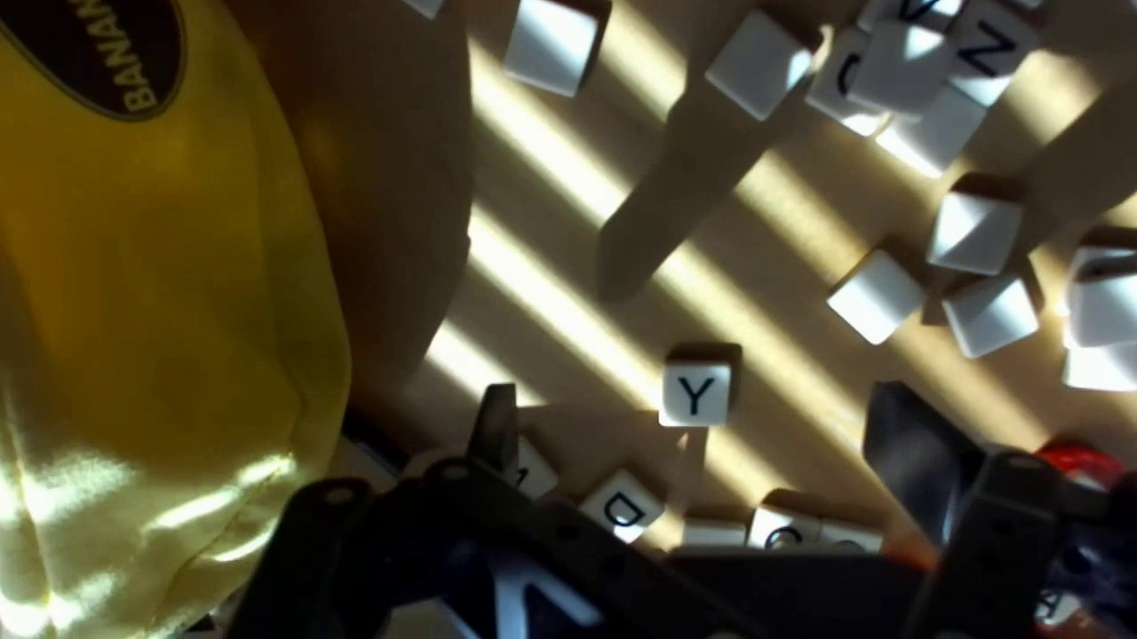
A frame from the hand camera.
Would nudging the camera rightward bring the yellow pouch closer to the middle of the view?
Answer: no
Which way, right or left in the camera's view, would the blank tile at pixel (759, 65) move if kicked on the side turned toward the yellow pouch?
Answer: right
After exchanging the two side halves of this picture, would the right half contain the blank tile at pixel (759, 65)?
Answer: no
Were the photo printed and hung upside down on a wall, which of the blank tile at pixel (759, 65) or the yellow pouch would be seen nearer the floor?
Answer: the blank tile
